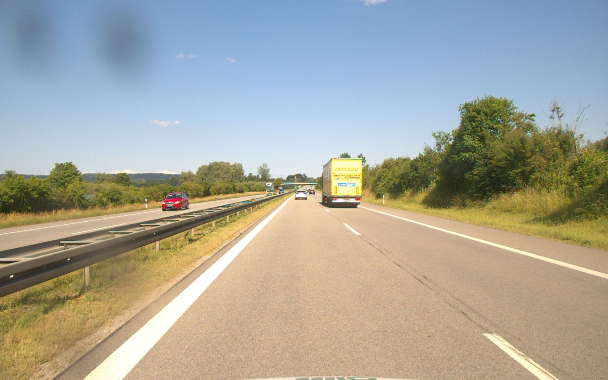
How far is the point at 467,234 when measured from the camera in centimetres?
1731

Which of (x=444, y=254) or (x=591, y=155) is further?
(x=591, y=155)

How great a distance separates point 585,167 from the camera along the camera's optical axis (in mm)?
23978

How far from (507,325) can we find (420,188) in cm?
4970

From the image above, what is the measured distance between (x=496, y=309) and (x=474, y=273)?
2948mm

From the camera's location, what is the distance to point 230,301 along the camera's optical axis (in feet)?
22.9

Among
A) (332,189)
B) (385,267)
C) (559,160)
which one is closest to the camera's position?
(385,267)

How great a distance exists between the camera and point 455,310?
657 centimetres

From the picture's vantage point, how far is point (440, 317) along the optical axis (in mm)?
6170

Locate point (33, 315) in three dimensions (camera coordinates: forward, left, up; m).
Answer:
(5.91, 3.18, -1.41)

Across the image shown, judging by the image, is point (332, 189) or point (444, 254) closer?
point (444, 254)

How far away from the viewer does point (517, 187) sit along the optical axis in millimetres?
30436

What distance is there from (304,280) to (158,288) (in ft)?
7.69

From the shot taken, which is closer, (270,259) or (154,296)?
(154,296)

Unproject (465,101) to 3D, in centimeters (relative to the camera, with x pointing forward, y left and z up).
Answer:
(3682, -1129, 589)

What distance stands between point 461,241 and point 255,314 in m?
10.4

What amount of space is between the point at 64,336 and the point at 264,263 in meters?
5.46

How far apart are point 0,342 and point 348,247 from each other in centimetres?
940

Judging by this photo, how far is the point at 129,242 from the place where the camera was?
29.4ft

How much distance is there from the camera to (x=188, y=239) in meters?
14.4

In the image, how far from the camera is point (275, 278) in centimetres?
871

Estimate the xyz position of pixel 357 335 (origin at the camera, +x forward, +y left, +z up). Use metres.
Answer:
(5.31, -0.50, -1.47)

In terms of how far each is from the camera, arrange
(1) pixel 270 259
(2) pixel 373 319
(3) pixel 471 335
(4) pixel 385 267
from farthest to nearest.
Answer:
(1) pixel 270 259 → (4) pixel 385 267 → (2) pixel 373 319 → (3) pixel 471 335
